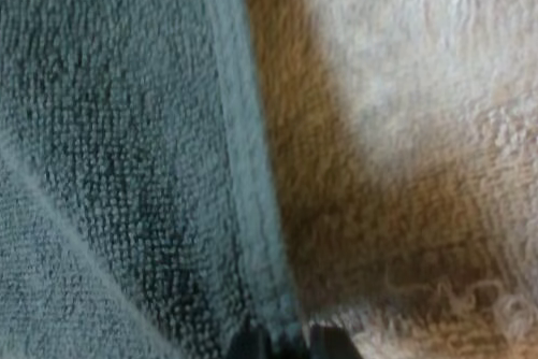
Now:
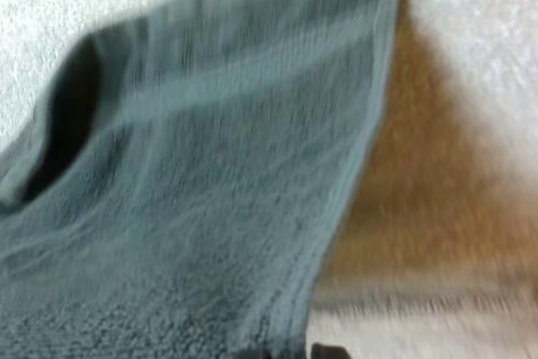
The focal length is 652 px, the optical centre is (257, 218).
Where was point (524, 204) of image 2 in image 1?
[467, 165]
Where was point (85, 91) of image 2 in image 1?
out of view
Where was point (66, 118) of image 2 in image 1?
out of view
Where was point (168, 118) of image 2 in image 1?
out of view
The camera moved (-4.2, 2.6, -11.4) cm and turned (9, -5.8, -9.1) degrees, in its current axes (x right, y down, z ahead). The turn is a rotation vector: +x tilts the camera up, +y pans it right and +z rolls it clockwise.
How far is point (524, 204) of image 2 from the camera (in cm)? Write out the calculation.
In image 1: (467, 165)
Lens distortion: small
Without the rotation = (467, 165) rotated by (-9, 5.8, 9.1) degrees = (541, 308)
Parallax in y = 308 − 204 = 104 px
Pixels from centre = 308 − 218 = 90 px
Depth = (focal length × move down − pixels from centre × move ahead) ÷ parallax = (652 × 2.6 − 90 × (-11.4)) ÷ 104 = (1695.2 − (-1026)) ÷ 104 = 2721.2 ÷ 104 = 26.2 cm
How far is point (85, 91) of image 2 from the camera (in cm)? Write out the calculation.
In image 1: out of view, so can't triangulate
Depth by eye ≈ 38.3 cm
